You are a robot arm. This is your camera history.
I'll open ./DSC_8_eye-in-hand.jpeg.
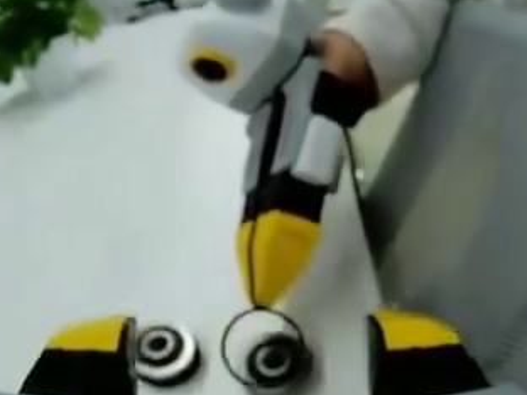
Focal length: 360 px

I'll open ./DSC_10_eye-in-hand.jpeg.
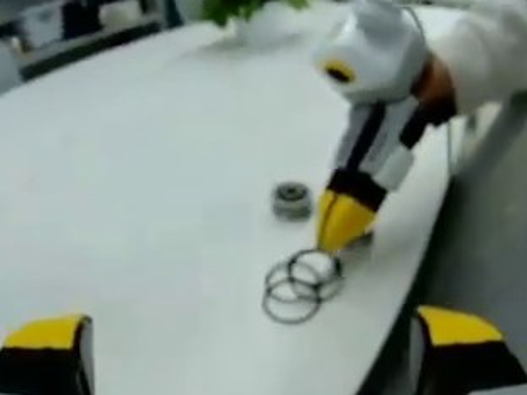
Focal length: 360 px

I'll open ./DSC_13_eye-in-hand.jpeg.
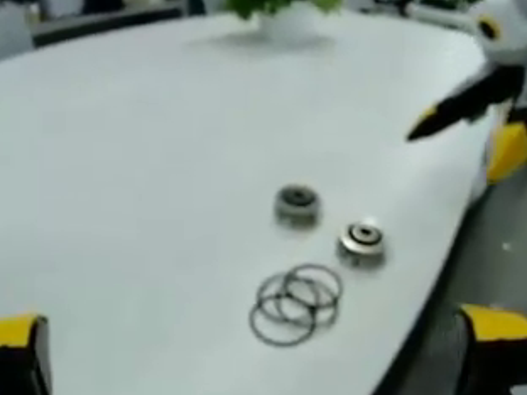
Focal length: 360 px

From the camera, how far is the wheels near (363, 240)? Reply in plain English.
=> 10.8 inches from the camera.
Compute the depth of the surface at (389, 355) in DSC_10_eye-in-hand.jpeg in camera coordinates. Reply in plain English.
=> Roughly 9.9 inches from the viewpoint.
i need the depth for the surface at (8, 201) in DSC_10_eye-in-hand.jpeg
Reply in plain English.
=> It's roughly 15.8 inches from the lens.
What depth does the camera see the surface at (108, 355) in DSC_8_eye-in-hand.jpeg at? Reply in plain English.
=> Estimated at 3.3 inches.
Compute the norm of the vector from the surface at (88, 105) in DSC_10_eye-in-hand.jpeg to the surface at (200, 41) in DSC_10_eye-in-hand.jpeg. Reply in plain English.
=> approx 21.0 inches
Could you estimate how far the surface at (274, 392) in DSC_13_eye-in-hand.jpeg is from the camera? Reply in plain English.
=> 7.6 inches, roughly.
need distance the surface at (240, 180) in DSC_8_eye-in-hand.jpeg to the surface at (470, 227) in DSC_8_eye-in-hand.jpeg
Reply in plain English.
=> About 8.9 inches apart.
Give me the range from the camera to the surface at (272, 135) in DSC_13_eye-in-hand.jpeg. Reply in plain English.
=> 18.0 inches from the camera.
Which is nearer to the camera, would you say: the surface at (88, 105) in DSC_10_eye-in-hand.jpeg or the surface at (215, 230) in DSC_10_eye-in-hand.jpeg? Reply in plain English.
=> The surface at (215, 230) in DSC_10_eye-in-hand.jpeg is nearer.
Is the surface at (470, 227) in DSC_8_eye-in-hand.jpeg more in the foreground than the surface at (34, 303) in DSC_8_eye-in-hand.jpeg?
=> yes
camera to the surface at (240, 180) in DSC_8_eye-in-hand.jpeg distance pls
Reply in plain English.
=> 14.2 inches or so.
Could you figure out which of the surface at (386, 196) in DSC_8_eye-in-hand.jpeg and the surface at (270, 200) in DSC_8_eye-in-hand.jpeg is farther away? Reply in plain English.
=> My answer is the surface at (386, 196) in DSC_8_eye-in-hand.jpeg.
